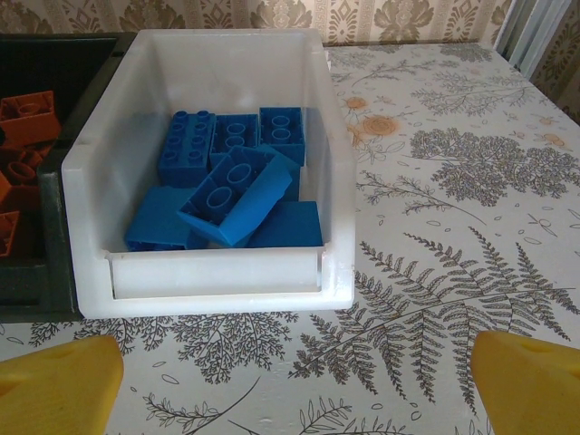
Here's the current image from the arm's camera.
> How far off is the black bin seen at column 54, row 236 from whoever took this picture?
Estimated at 14.7 centimeters.
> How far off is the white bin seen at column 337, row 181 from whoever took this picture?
Estimated at 15.1 centimeters.
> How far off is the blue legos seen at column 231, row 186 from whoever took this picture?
Estimated at 17.1 centimeters.
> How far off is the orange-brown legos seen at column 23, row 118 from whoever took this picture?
Estimated at 22.3 centimeters.
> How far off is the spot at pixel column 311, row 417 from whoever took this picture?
Estimated at 15.3 centimeters.
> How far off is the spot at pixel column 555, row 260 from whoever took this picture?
Estimated at 20.9 centimeters.
